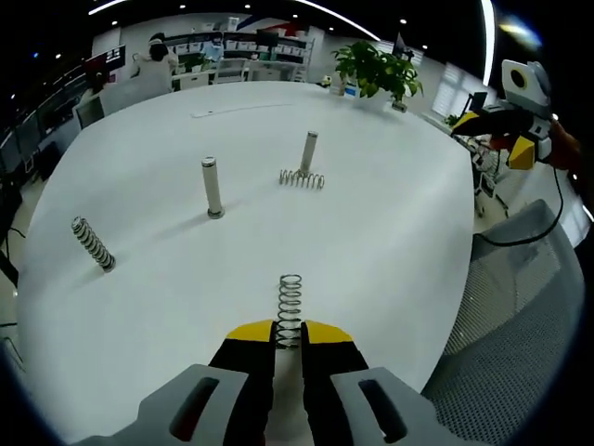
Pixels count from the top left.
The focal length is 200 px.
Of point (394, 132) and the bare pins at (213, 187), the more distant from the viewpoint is point (394, 132).
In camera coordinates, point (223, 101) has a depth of forty-seven centimetres.
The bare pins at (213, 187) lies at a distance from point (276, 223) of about seven centimetres.
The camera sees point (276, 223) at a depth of eighteen centimetres.
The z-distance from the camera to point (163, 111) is forty-one centimetres.
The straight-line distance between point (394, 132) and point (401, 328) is sixty-one centimetres.
